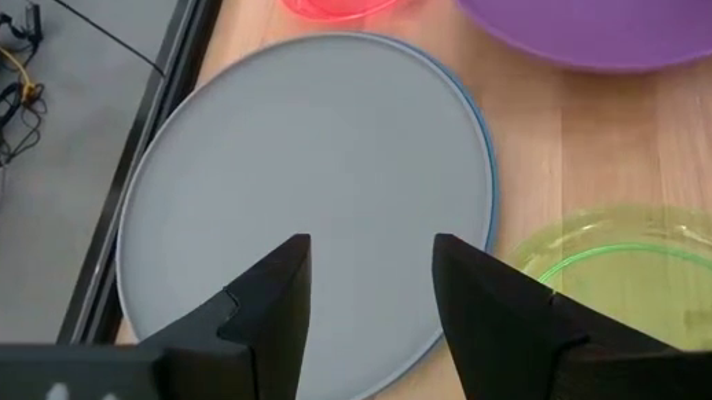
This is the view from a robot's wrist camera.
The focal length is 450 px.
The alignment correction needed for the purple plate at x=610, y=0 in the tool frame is 16 centimetres to the right and 7 centimetres up.
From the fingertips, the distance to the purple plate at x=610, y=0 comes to 27 centimetres.
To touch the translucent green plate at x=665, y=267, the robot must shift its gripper 15 centimetres to the right, 6 centimetres down and 9 centimetres forward.
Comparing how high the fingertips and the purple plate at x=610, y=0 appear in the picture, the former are lower.
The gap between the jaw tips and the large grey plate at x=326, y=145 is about 21 centimetres.
